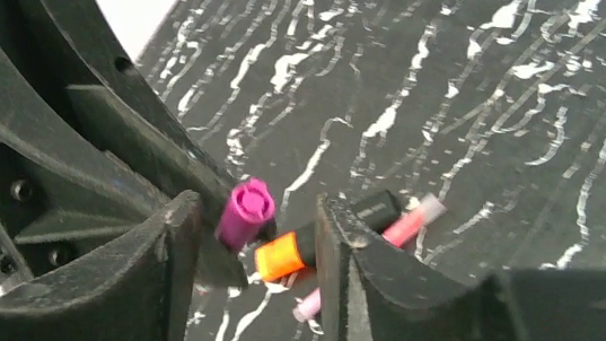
[INFO] fingertip distance (the magenta cap) (cm): 0.8
